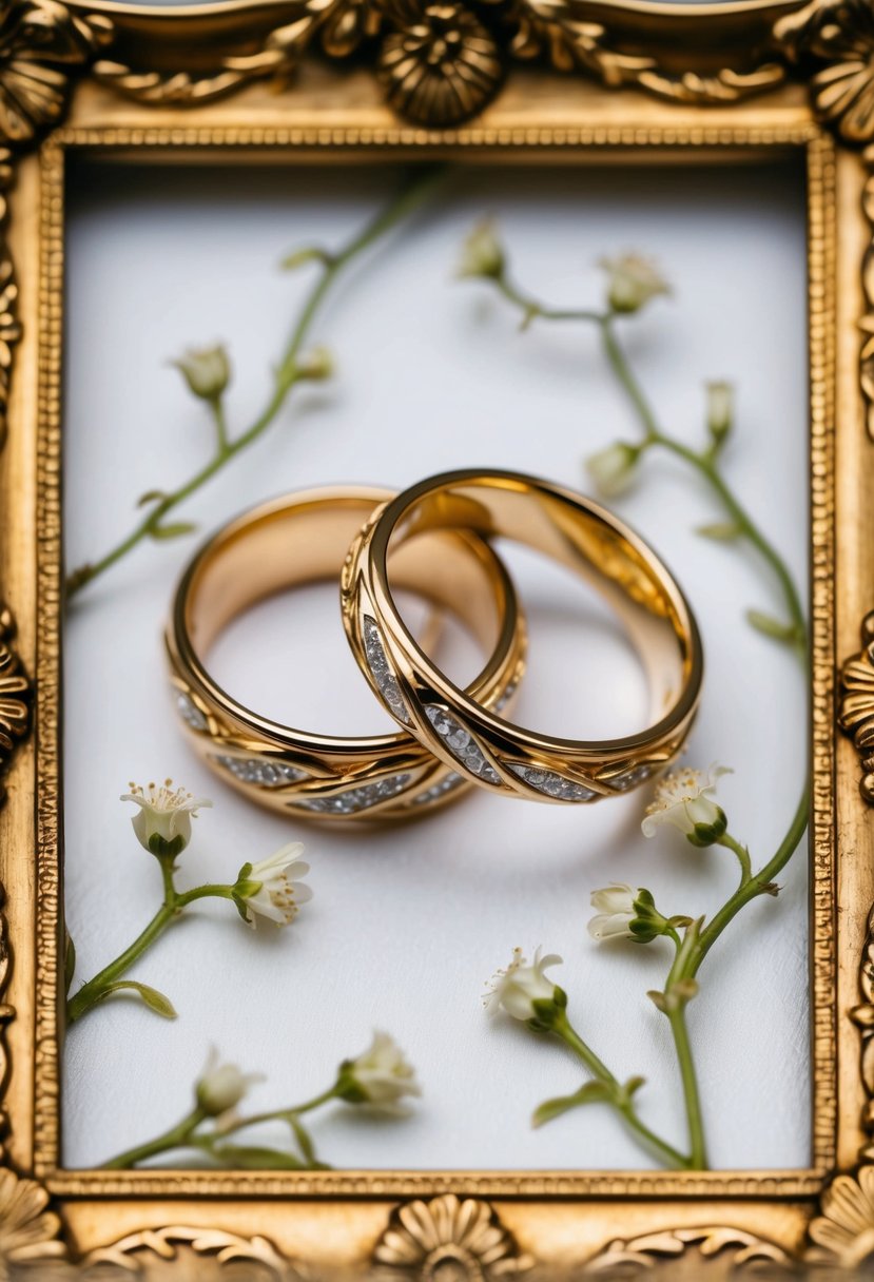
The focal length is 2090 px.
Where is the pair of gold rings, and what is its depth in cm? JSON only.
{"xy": [402, 666], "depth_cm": 11.9}
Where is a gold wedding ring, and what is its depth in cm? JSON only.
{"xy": [463, 710], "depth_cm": 11.9}
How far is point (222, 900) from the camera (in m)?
0.124
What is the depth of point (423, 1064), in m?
0.120
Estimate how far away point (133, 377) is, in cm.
13.8
